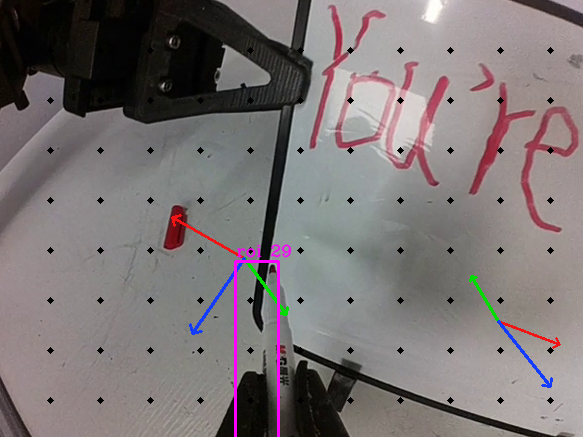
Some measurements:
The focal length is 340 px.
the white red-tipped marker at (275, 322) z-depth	11.0 centimetres
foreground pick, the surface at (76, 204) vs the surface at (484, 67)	the surface at (484, 67)
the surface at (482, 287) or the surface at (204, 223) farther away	the surface at (204, 223)
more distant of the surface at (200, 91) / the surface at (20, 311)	the surface at (20, 311)
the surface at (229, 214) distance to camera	30.3 centimetres
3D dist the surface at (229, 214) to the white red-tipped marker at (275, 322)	20.3 centimetres
